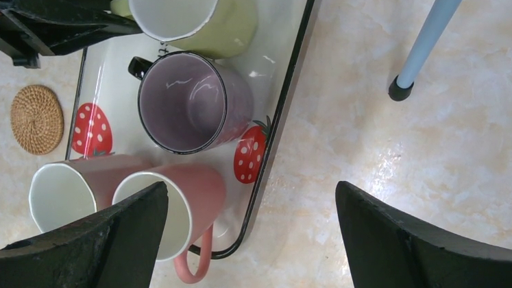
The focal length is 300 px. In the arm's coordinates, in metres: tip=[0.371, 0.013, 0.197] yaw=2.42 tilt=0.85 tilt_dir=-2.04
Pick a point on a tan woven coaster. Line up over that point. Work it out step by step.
Tan woven coaster: pixel (35, 108)
Going straight down, the gripper lands at: (299, 157)
Error right in the image ≈ -0.376 m
Error up in the image ≈ 0.059 m
Image right, in the arm's axes = (cos(yaw), sin(yaw)) = (cos(2.42), sin(2.42)) = (-0.751, 0.661)
Image up, in the arm's axes = (-sin(yaw), cos(yaw)) = (-0.661, -0.751)
Move = error right × image right + error up × image up = -0.376 × (-0.751, 0.661) + 0.059 × (-0.661, -0.751) = (0.243, -0.293) m
New position = tip + move = (0.371, 0.013) + (0.243, -0.293) = (0.614, -0.280) m
Length of the move = √(0.243² + (-0.293)²) = 0.381 m
Lined up already (within 0.02 m)? 0.381 ≥ 0.02, so no
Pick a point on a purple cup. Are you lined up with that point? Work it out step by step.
Purple cup: pixel (195, 96)
Going straight down, the gripper lands at: (299, 157)
Error right in the image ≈ -0.117 m
Error up in the image ≈ 0.068 m
Image right, in the arm's axes = (cos(yaw), sin(yaw)) = (cos(2.42), sin(2.42)) = (-0.751, 0.661)
Image up, in the arm's axes = (-sin(yaw), cos(yaw)) = (-0.661, -0.751)
Move = error right × image right + error up × image up = -0.117 × (-0.751, 0.661) + 0.068 × (-0.661, -0.751) = (0.043, -0.128) m
New position = tip + move = (0.371, 0.013) + (0.043, -0.128) = (0.414, -0.115) m
Length of the move = √(0.043² + (-0.128)²) = 0.135 m
Lined up (within 0.02 m)? 0.135 ≥ 0.02, so no
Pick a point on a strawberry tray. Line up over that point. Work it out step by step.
Strawberry tray: pixel (106, 97)
Going straight down, the gripper lands at: (299, 157)
Error right in the image ≈ -0.251 m
Error up in the image ≈ 0.072 m
Image right, in the arm's axes = (cos(yaw), sin(yaw)) = (cos(2.42), sin(2.42)) = (-0.751, 0.661)
Image up, in the arm's axes = (-sin(yaw), cos(yaw)) = (-0.661, -0.751)
Move = error right × image right + error up × image up = -0.251 × (-0.751, 0.661) + 0.072 × (-0.661, -0.751) = (0.141, -0.220) m
New position = tip + move = (0.371, 0.013) + (0.141, -0.220) = (0.512, -0.207) m
Length of the move = √(0.141² + (-0.220)²) = 0.261 m
Lined up already (within 0.02 m)? 0.261 ≥ 0.02, so no
